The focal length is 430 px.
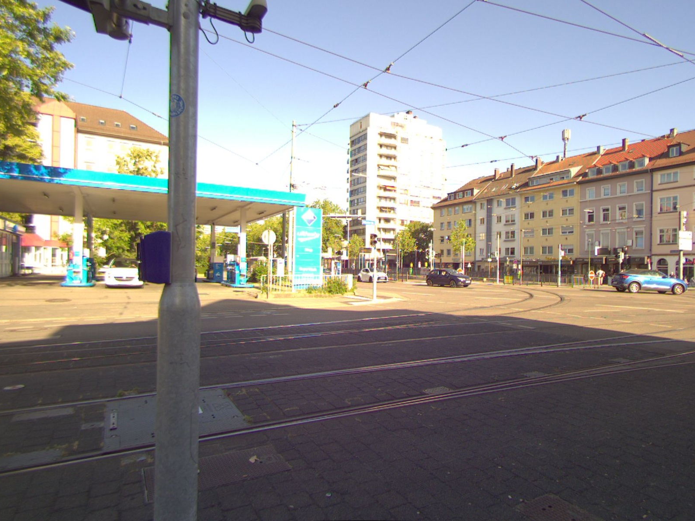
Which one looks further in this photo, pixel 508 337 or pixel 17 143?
pixel 17 143

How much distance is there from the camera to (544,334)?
834 centimetres

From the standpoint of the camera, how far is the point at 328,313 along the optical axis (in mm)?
12114

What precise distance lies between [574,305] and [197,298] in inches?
540

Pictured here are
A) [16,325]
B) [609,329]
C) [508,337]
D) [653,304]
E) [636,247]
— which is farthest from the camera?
[636,247]

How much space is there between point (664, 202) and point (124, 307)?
61110 millimetres

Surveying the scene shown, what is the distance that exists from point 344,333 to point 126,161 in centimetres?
5274

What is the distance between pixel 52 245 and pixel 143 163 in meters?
13.3

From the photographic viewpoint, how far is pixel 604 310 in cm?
1329

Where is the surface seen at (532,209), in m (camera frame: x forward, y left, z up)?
(69.01, -30.38, 8.11)

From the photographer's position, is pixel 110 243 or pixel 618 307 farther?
pixel 110 243

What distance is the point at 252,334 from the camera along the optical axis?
815cm

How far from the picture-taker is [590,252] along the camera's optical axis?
60026 mm

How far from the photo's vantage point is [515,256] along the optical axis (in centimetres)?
7193

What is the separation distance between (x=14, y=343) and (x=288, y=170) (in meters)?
26.4

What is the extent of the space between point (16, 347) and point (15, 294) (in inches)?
452

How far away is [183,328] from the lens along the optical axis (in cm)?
898

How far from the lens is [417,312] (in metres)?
12.2

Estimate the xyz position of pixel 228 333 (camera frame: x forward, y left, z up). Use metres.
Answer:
(8.30, 2.27, -1.34)

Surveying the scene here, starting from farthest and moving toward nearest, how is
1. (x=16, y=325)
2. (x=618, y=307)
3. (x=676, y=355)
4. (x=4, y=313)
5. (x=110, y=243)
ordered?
(x=110, y=243) > (x=618, y=307) > (x=4, y=313) > (x=16, y=325) > (x=676, y=355)

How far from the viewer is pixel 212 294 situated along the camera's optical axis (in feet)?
59.6

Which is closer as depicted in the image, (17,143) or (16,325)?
(16,325)

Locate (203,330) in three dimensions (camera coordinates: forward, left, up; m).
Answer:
(8.77, 2.90, -1.36)
